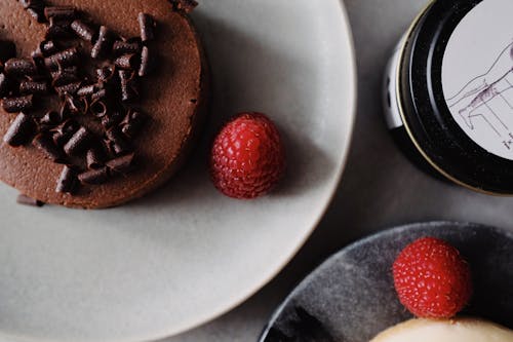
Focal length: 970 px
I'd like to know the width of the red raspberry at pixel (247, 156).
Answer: 1.9 centimetres.
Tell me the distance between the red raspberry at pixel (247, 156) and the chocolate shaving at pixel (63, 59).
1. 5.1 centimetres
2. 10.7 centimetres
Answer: 1
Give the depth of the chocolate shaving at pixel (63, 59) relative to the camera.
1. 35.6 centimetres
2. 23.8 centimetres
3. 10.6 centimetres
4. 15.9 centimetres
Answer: 2
